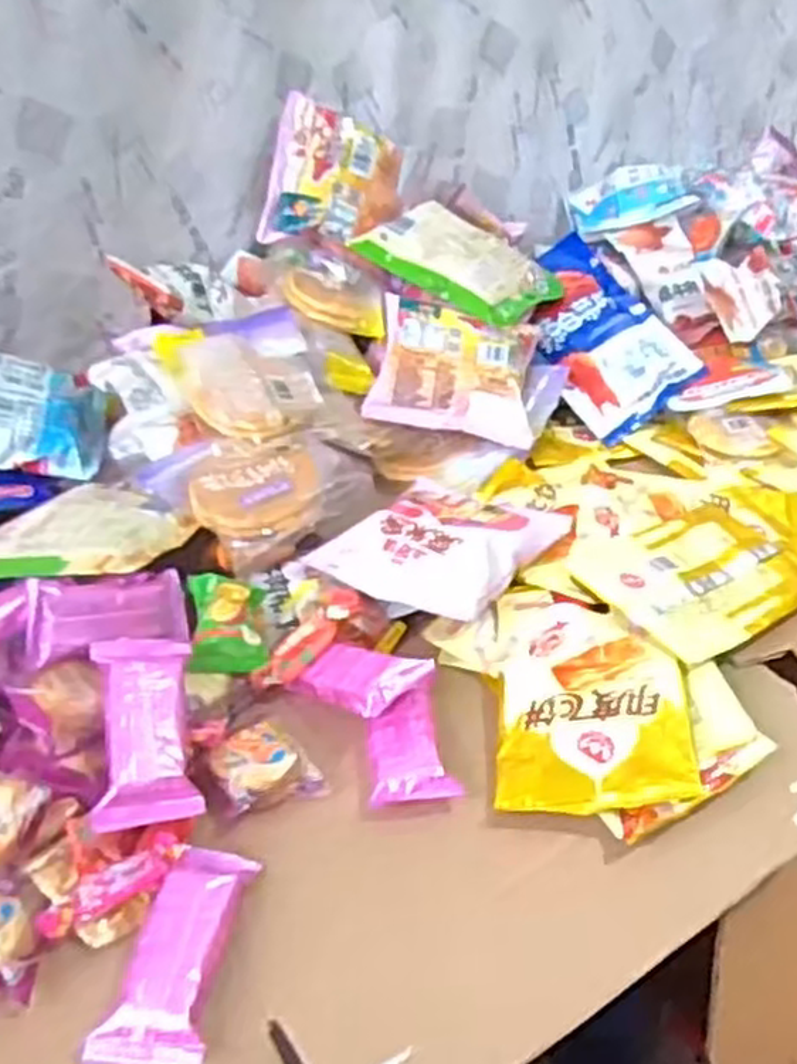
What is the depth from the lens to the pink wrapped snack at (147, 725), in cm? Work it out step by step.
Edge pixels: (128, 638), (147, 826)
Physical size parallel to the image plane ~ 9.2 cm
Size in the image = sqrt((147 - 128)**2 + (826 - 638)**2) = 189 px
Focal length ~ 980 px
Distance from the camera = focal length * physical size / size in the image = 980 * 9.2 / 189 = 47.7 cm
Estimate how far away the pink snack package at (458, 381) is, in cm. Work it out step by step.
Edge pixels: (362, 401), (535, 439)
Physical size parallel to the image plane ~ 12.9 cm
Size in the image = sqrt((535 - 362)**2 + (439 - 401)**2) = 177 px
Distance from the camera = focal length * physical size / size in the image = 980 * 12.9 / 177 = 71.4 cm
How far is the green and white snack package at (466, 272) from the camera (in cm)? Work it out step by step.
Edge pixels: (347, 243), (560, 294)
Physical size parallel to the image plane ~ 17.4 cm
Size in the image = sqrt((560 - 347)**2 + (294 - 243)**2) = 219 px
Distance from the camera = focal length * physical size / size in the image = 980 * 17.4 / 219 = 77.9 cm
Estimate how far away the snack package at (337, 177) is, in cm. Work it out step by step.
Edge pixels: (297, 91), (297, 235)
Physical size parallel to the image plane ~ 11.2 cm
Size in the image = 235 - 91 = 144 px
Distance from the camera = focal length * physical size / size in the image = 980 * 11.2 / 144 = 76.2 cm
